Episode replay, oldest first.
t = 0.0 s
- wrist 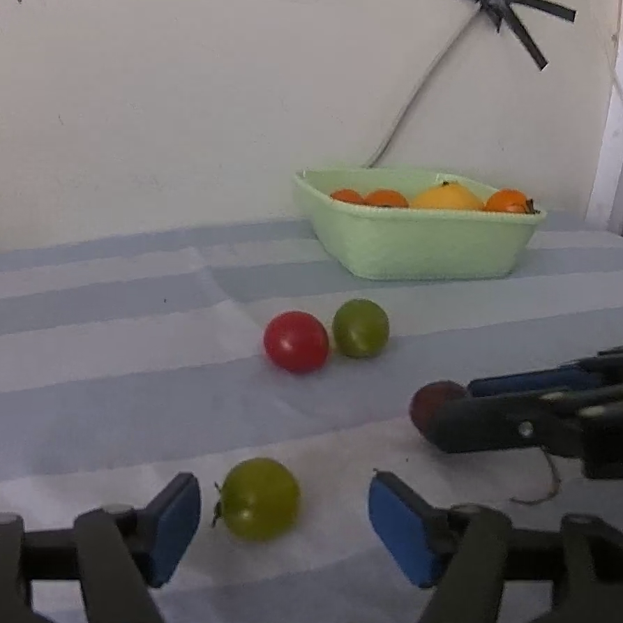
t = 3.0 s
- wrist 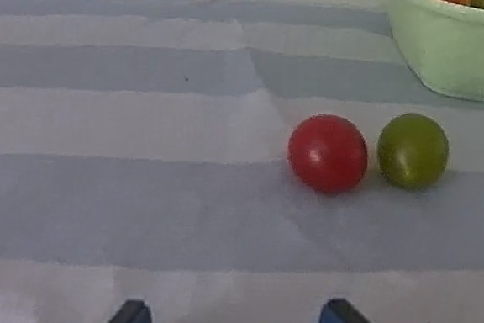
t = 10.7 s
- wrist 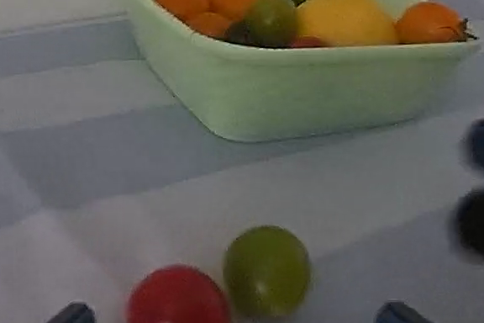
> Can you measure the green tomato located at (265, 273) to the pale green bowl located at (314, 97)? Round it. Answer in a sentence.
It comes to 11 centimeters.
